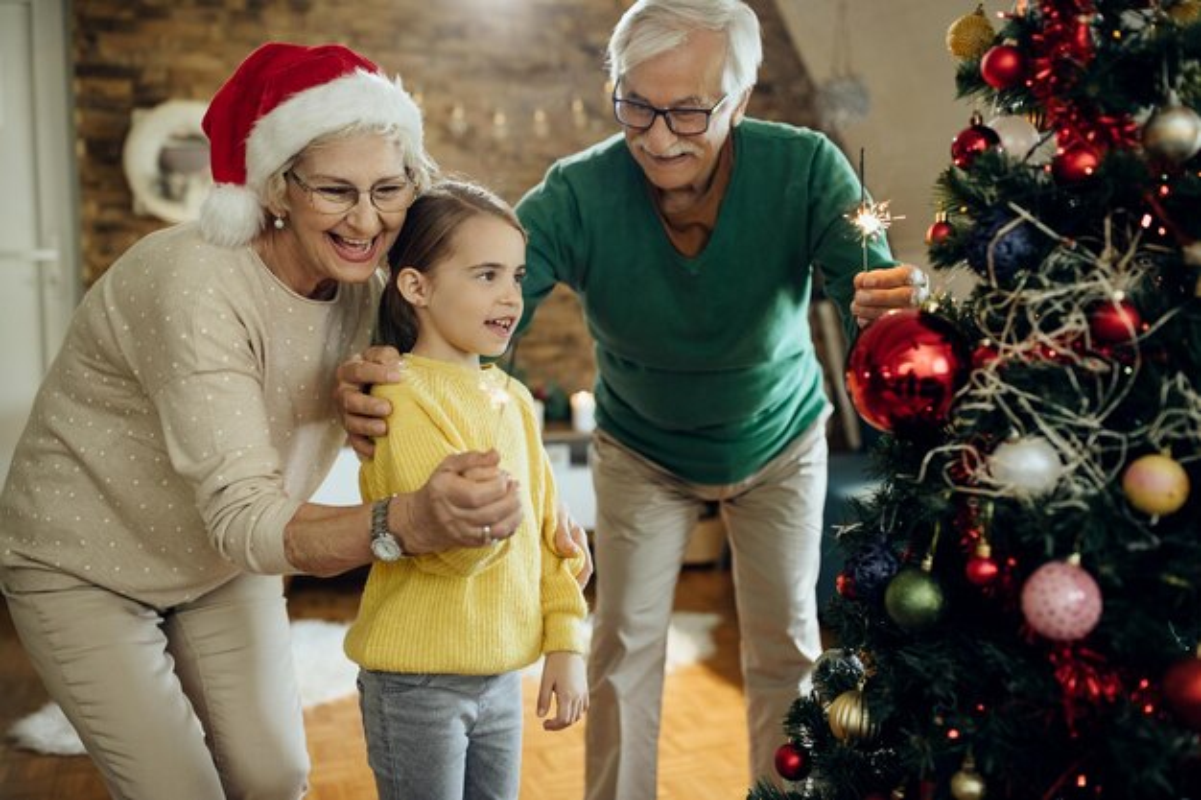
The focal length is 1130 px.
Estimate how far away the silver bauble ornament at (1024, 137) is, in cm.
117.9
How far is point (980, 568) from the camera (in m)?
1.12
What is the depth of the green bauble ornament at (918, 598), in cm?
116.7
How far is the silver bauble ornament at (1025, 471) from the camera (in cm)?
107.5
